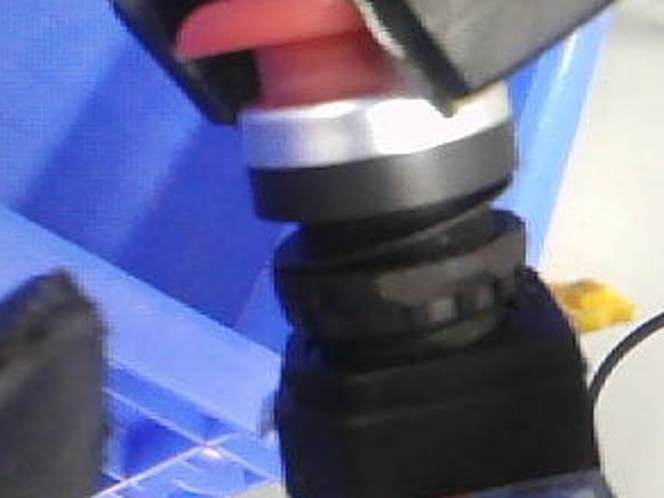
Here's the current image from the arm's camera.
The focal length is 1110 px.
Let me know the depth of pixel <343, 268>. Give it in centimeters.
12.7 centimeters.
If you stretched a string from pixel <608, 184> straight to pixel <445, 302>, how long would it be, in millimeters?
1405 millimeters.
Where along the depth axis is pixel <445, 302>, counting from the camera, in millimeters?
125 millimeters.
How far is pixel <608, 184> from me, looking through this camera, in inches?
58.3 inches.
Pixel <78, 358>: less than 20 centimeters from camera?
Yes.
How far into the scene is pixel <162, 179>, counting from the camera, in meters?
0.395 meters.
